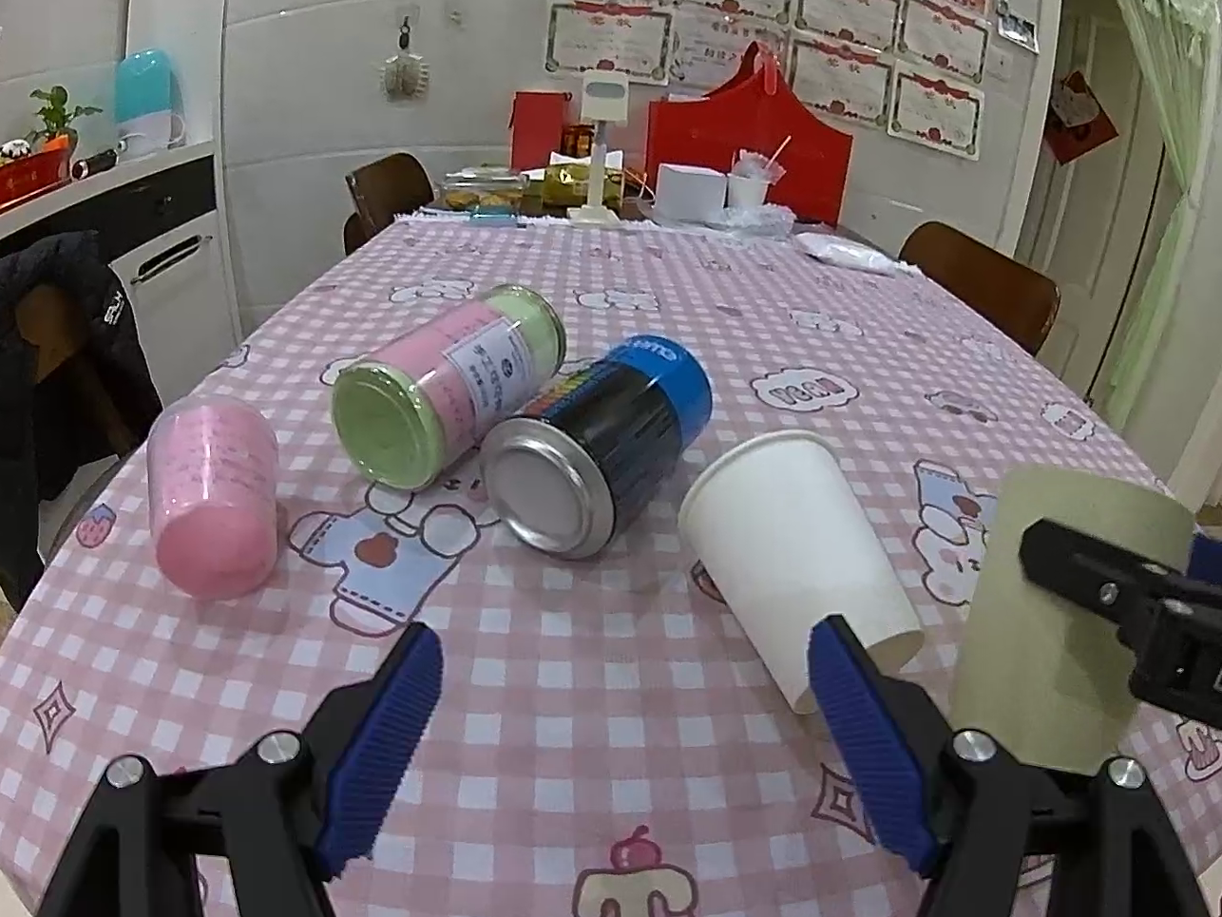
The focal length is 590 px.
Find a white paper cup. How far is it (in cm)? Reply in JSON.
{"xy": [773, 518], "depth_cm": 20.1}
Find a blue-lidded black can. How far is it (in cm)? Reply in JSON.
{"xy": [572, 470], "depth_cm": 21.7}
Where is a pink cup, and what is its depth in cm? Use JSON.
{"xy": [214, 453], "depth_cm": 19.8}
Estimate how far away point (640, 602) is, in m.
0.24
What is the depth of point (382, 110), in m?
1.09
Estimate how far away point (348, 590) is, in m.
0.22
